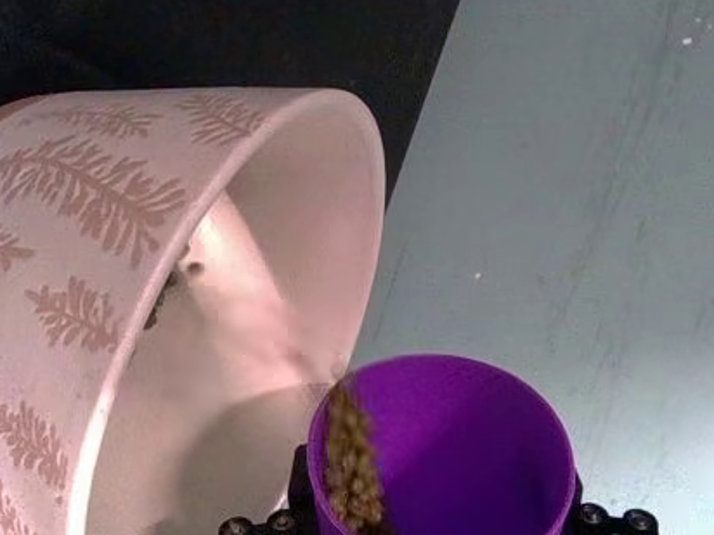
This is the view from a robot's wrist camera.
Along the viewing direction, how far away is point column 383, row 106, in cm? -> 41 cm.
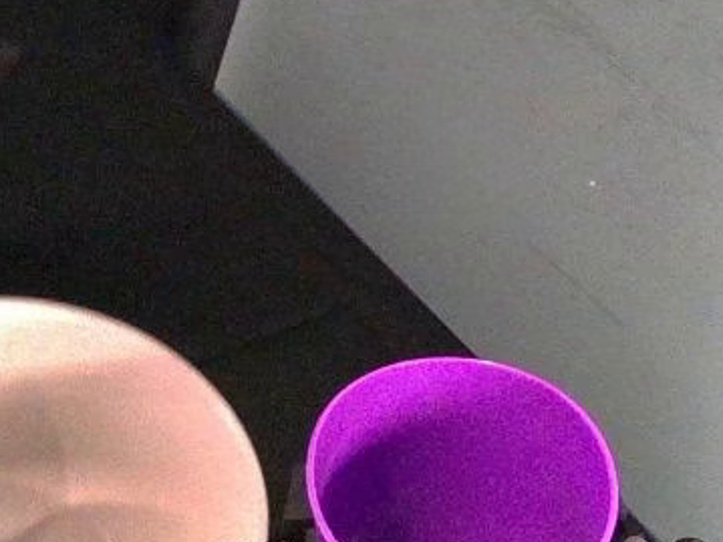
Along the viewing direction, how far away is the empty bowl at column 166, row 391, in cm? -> 29 cm.
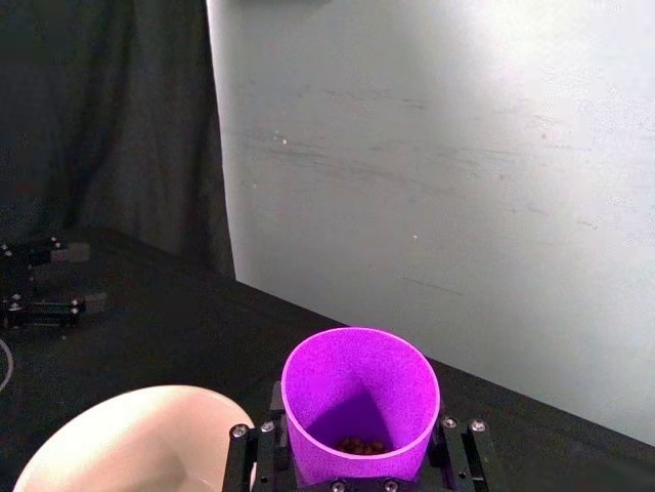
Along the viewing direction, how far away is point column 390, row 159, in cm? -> 75 cm.
